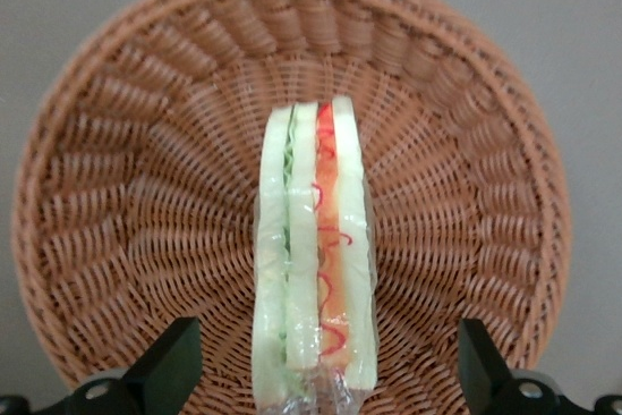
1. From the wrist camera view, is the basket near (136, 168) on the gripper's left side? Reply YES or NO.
YES
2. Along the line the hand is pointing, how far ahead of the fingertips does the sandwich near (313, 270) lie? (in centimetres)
1.4 centimetres
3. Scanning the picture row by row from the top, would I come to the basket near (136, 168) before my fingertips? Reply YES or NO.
YES
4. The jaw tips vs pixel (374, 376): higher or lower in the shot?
higher
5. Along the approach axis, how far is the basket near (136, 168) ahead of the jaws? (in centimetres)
11.3 centimetres
